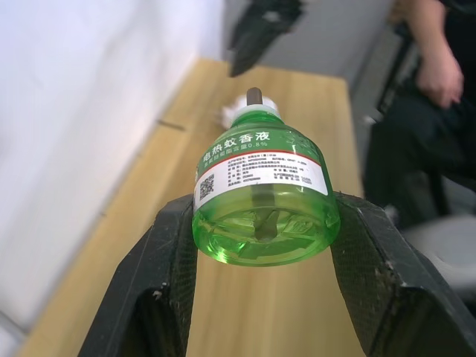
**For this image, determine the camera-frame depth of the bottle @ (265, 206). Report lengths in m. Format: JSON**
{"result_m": 0.072}

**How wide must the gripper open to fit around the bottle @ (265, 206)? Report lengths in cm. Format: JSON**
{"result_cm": 4.6}

